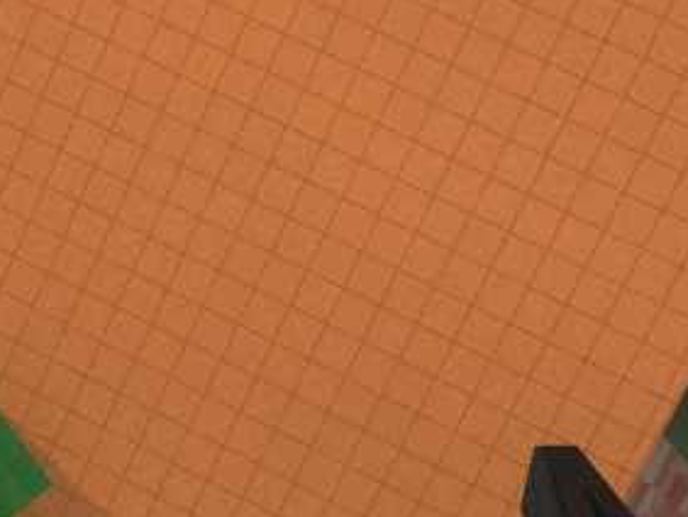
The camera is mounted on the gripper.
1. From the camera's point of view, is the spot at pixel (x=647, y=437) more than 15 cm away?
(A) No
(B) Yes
(B) Yes
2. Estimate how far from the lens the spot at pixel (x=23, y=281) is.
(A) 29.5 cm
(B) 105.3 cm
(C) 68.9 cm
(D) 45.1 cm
(A) 29.5 cm
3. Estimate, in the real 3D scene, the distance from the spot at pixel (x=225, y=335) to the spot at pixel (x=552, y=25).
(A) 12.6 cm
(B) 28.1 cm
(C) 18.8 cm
(A) 12.6 cm
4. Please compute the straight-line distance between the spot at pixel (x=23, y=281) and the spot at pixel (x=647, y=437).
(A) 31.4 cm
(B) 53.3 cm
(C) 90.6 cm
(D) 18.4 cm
(D) 18.4 cm
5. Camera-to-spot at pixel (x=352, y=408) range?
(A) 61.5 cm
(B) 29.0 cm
(B) 29.0 cm
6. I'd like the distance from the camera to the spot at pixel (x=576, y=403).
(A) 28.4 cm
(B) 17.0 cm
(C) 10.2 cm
(A) 28.4 cm
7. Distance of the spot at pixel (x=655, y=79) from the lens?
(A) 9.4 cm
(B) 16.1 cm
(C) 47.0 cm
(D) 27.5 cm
(D) 27.5 cm
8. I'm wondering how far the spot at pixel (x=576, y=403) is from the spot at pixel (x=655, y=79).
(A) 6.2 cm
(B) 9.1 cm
(B) 9.1 cm
